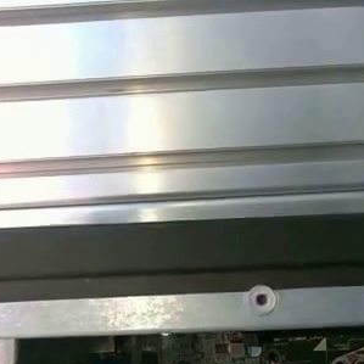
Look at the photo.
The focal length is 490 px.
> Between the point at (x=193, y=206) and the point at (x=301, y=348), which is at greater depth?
The point at (x=193, y=206)
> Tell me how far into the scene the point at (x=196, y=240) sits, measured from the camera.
Roughly 3.1 inches
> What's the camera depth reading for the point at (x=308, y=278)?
Roughly 3.0 inches
